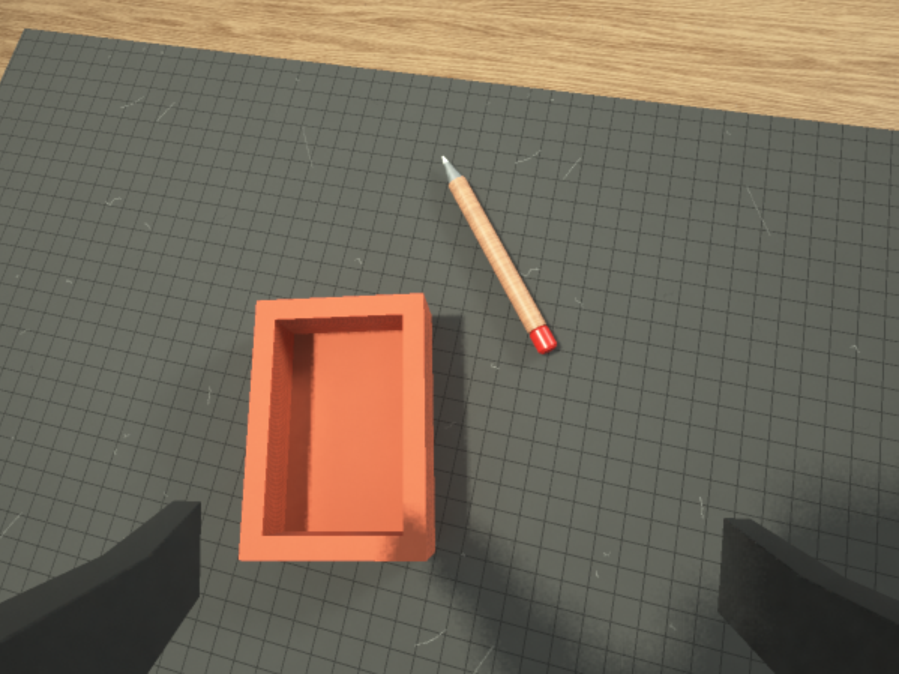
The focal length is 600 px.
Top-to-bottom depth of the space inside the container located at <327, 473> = 2.2 cm
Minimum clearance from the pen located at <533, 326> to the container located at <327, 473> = 3.0 cm
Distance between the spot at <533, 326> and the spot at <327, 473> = 9.3 cm
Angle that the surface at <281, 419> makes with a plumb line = 0 deg
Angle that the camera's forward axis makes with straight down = 14 deg
